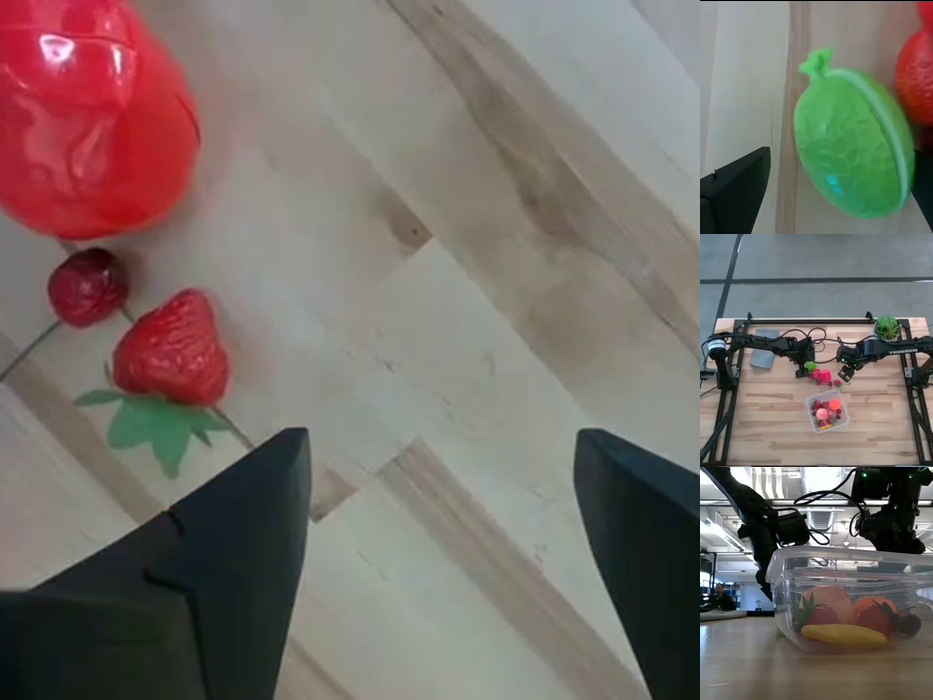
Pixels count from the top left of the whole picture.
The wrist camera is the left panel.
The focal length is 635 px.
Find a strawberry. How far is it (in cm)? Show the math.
Location: (172, 351)
Edges: (128, 333), (227, 355)
Size in pixels = √((227 - 128)² + (355 - 333)²) = 101 px
True size ≈ 2.7 cm
Depth = focal length × true size / size in pixels = 635 × 2.7 / 101 = 17.0 cm
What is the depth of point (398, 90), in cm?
18.8
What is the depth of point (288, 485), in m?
0.086
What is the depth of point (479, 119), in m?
0.189
